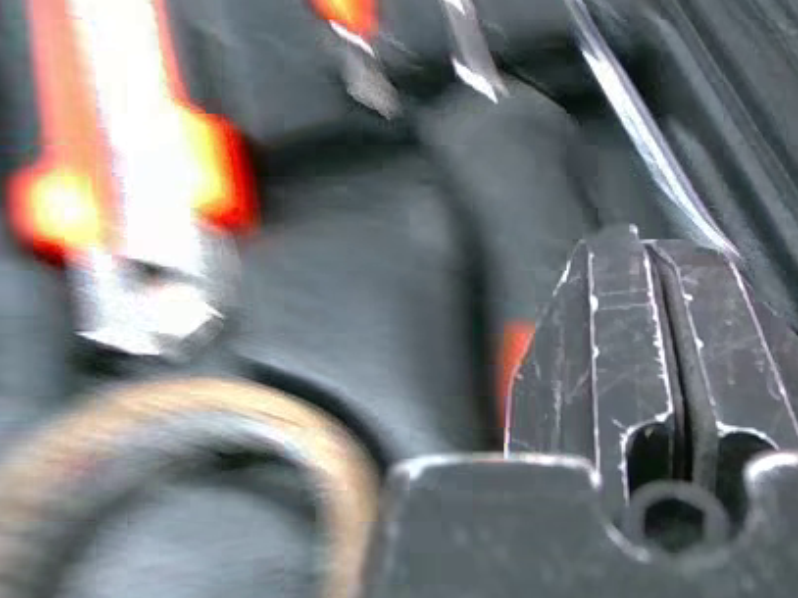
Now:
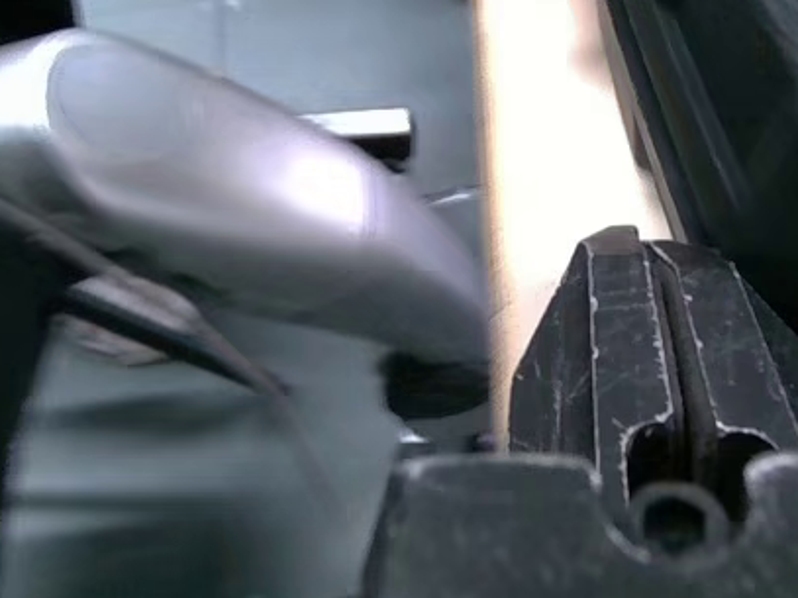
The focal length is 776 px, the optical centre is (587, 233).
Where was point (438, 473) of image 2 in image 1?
on the gripper
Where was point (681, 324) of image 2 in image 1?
on the gripper
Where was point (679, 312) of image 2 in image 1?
on the gripper
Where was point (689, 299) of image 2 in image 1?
on the gripper
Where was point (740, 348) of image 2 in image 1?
on the gripper
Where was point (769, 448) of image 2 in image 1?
on the gripper
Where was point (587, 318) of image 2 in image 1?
on the gripper
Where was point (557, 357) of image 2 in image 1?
on the gripper
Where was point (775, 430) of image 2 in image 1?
on the gripper
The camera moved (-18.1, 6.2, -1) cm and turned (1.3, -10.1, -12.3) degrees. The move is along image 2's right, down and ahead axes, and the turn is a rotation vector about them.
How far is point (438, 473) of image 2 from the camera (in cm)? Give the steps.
In image 1: it moves with the camera, so can't triangulate
Estimated depth: about 5.3 cm
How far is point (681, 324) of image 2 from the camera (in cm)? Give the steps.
In image 1: it moves with the camera, so can't triangulate
Estimated depth: about 7.1 cm
